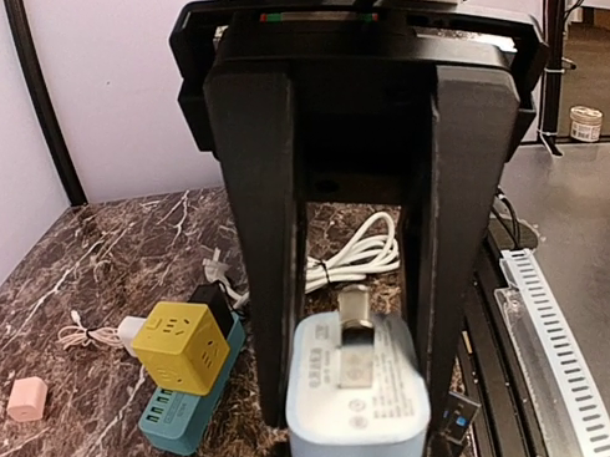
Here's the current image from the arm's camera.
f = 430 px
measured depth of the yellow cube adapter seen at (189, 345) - 33.6 centimetres
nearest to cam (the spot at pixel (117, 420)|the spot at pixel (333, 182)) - the spot at pixel (333, 182)
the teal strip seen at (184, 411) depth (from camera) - 34.4 centimetres
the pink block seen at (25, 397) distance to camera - 37.5 centimetres
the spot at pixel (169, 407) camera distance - 34.8 centimetres
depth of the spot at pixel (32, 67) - 73.3 centimetres
